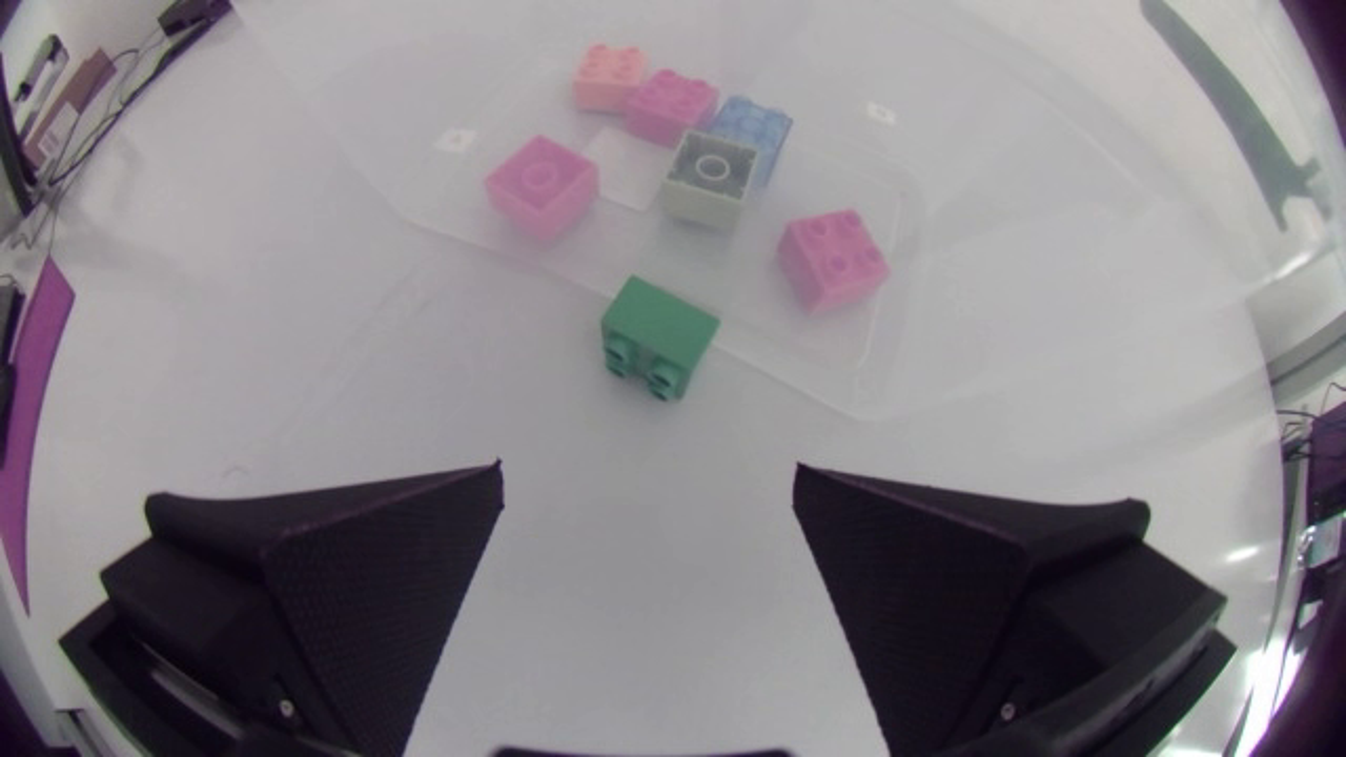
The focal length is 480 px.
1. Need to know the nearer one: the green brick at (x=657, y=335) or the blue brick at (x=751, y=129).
the green brick
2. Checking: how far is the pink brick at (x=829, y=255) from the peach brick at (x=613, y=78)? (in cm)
12.8 centimeters
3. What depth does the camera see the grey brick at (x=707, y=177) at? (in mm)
174 millimeters
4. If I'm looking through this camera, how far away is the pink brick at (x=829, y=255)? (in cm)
16.7 centimeters
